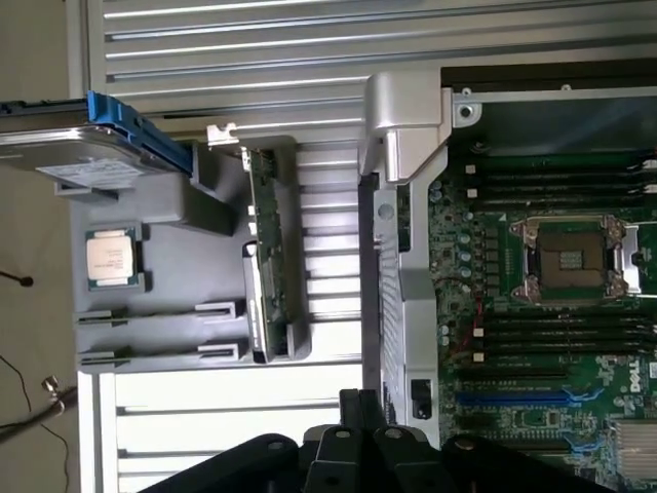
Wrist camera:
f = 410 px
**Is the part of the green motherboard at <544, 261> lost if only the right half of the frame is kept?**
No

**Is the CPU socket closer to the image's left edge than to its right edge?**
No

